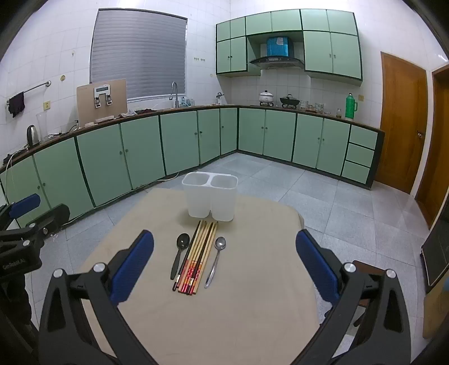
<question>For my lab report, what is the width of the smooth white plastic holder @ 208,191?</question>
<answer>14.3 cm</answer>
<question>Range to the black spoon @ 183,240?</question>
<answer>42.1 cm</answer>
